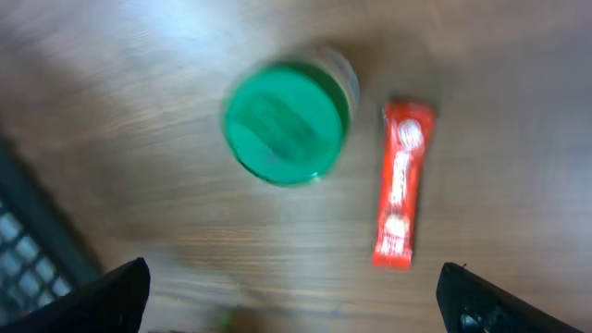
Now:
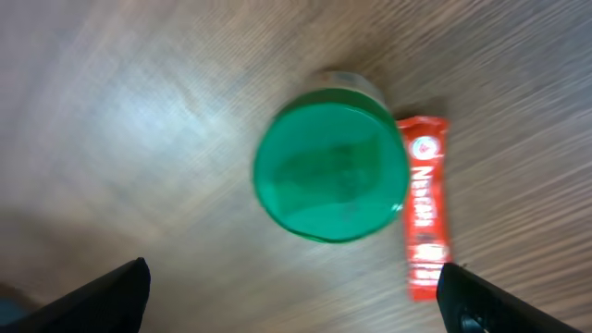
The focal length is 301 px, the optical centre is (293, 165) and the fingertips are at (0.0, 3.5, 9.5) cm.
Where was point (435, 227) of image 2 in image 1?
[404, 204]
